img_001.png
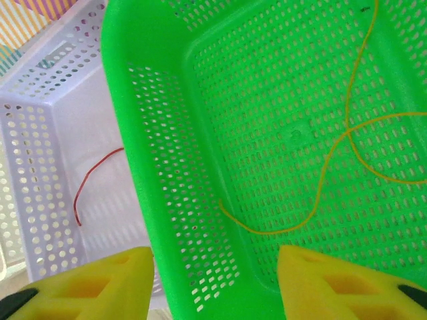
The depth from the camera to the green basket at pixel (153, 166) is 239 millimeters.
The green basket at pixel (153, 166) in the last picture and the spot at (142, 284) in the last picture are 163 millimeters apart.
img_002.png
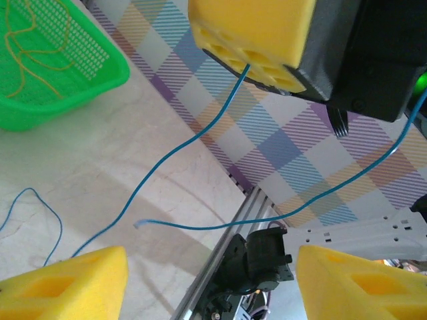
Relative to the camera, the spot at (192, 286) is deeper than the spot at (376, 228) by 78 millimeters.
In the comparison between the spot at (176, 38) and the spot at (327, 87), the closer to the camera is the spot at (327, 87).
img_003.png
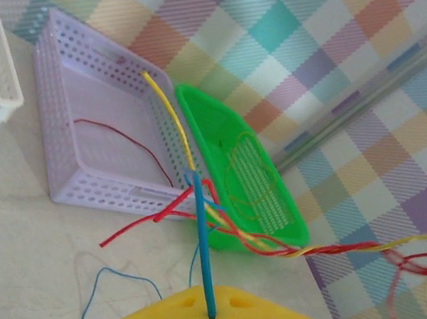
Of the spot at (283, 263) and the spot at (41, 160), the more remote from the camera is the spot at (283, 263).
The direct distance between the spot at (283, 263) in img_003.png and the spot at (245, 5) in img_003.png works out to 543 millimeters.
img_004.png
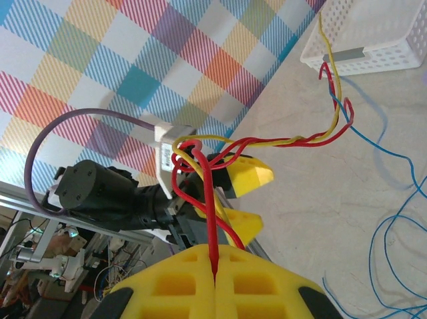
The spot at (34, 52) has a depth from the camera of 595 millimeters.
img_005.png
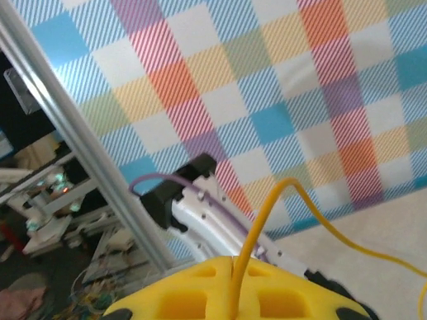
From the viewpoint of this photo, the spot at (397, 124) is 775 millimeters away.
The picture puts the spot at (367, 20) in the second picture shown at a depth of 113 millimeters.
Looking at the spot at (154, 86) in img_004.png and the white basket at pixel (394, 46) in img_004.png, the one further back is the spot at (154, 86) in img_004.png.
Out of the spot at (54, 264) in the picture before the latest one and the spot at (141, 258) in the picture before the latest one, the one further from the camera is the spot at (54, 264) in the picture before the latest one.
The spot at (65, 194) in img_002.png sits 390 millimeters from the camera.
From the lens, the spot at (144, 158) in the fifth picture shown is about 798 millimeters away.
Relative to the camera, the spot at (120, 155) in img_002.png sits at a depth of 496 millimeters.
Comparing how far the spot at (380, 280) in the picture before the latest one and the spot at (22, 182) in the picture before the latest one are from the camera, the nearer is the spot at (380, 280) in the picture before the latest one.
